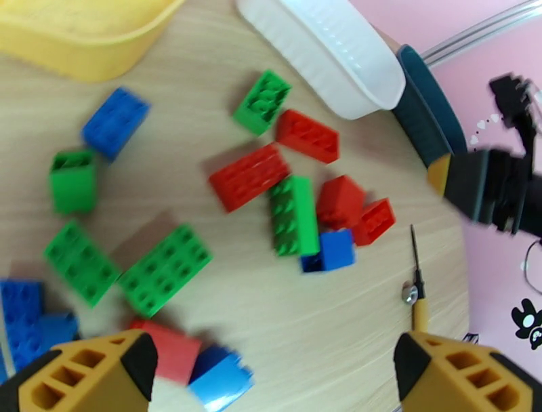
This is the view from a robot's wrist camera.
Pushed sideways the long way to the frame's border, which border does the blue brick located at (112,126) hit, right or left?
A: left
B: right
B
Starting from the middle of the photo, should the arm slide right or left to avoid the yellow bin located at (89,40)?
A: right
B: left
A
